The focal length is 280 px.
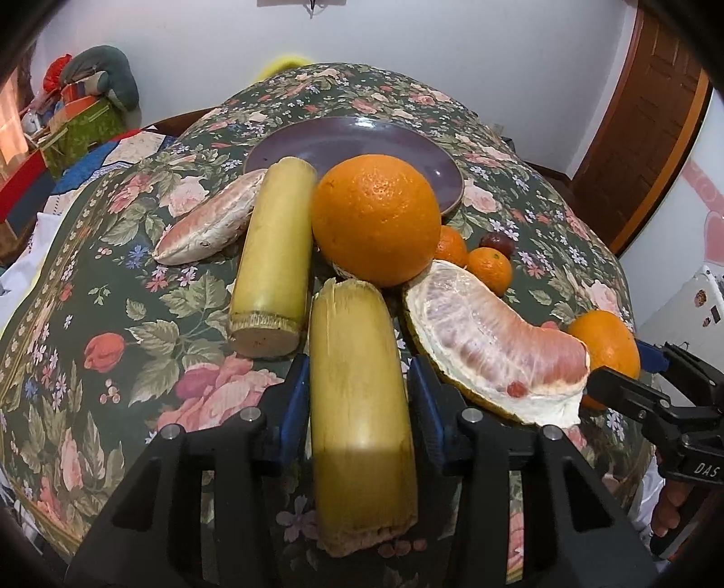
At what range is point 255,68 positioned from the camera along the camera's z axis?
962mm

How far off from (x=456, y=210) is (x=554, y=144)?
212.8cm

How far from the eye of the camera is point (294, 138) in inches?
9.78

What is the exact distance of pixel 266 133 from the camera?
1.044 ft

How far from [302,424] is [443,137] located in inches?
15.96

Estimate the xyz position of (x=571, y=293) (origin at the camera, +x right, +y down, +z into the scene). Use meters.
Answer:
(0.171, 0.002, 0.182)

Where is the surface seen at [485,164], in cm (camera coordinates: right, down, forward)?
(15.0, -15.5, 29.3)

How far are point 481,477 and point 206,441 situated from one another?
7.5 centimetres

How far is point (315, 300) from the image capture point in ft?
0.40

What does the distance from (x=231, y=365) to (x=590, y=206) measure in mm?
2392

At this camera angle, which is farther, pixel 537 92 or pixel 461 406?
pixel 537 92

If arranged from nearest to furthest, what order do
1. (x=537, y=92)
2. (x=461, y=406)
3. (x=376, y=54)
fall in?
(x=461, y=406)
(x=376, y=54)
(x=537, y=92)

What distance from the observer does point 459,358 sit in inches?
4.63

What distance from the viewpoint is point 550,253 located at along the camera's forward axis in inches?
8.27

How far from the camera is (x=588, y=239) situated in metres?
0.28

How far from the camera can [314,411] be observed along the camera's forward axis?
92 mm

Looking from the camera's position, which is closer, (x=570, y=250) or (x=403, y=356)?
(x=403, y=356)

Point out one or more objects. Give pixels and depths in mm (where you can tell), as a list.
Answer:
- pomelo segment (213, 226): 145 mm
- open pomelo wedge (489, 344): 117 mm
- large orange (376, 217): 111 mm
- flowered tabletop (113, 272)
